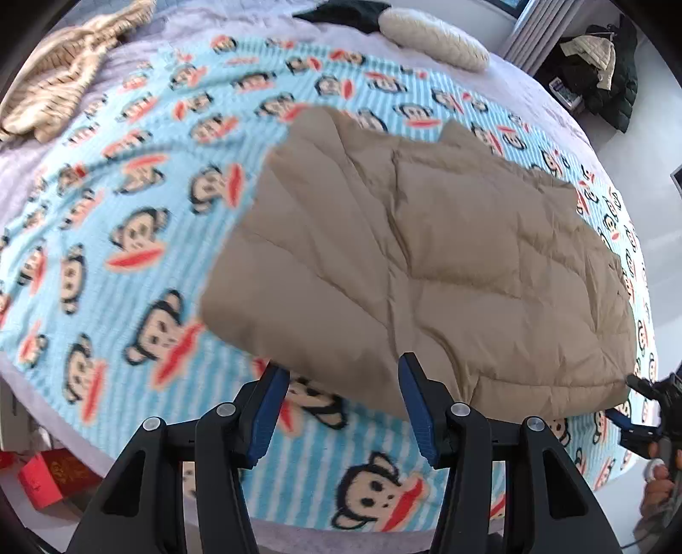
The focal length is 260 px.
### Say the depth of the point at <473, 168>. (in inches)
8.5 inches.

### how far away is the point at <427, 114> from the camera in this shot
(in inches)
Around 14.3 inches.

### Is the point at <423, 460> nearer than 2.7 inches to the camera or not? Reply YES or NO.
NO

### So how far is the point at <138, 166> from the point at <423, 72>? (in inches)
Estimated: 22.6 inches.

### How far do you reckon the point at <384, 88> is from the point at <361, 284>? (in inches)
Straight line: 16.6 inches.

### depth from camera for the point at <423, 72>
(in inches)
I'd say 16.2 inches.

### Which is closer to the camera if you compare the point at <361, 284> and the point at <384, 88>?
The point at <361, 284> is closer to the camera.

